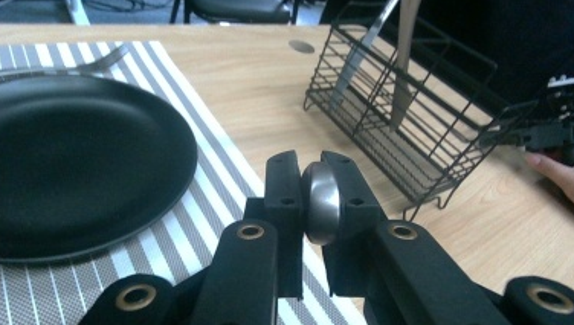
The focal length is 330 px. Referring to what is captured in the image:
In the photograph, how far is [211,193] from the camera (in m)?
0.308

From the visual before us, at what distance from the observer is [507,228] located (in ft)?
1.305

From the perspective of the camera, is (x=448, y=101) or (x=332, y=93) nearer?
(x=332, y=93)

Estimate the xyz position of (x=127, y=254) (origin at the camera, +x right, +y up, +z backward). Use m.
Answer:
(-0.121, -0.069, -0.244)

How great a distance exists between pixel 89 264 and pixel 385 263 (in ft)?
0.772

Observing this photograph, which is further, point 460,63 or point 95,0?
point 95,0

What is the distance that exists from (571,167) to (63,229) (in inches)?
23.67

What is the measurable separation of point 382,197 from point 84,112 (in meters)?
0.322

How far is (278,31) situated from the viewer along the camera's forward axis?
0.623 metres

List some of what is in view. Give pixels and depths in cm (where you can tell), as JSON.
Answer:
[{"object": "fork", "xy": [104, 63], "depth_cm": 40.1}, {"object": "black wire basket", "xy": [428, 131]}, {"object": "black plate", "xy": [51, 160], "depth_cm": 27.3}, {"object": "striped placemat", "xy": [214, 176], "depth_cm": 32.4}, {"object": "knife", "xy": [322, 205], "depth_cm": 8.3}]

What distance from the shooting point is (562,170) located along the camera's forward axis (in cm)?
45.2

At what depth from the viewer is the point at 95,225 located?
0.241 m

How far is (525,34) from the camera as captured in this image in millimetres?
1202

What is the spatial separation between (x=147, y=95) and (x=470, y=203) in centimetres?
39.7

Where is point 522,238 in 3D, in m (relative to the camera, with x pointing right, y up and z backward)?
(0.276, -0.090, -0.392)

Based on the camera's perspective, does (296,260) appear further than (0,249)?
No

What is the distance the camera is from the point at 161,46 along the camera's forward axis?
470 millimetres

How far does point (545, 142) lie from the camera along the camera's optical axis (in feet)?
1.491
